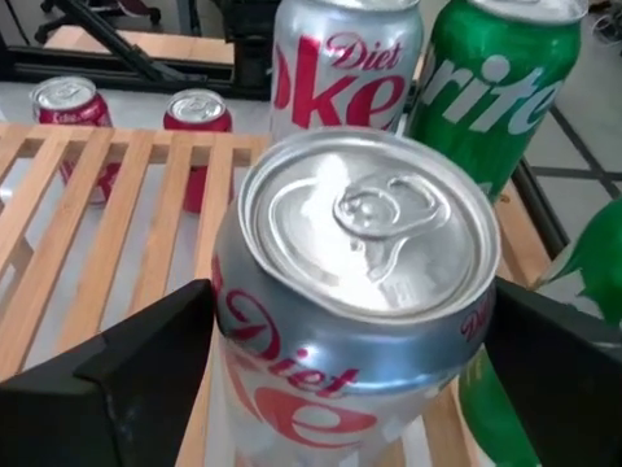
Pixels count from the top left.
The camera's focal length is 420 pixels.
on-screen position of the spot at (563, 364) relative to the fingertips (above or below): below
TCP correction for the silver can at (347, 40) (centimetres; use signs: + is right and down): 0.5, -6.8
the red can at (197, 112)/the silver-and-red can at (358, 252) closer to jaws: silver-and-red can
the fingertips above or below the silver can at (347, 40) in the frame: below
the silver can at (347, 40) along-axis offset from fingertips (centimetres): 8.4
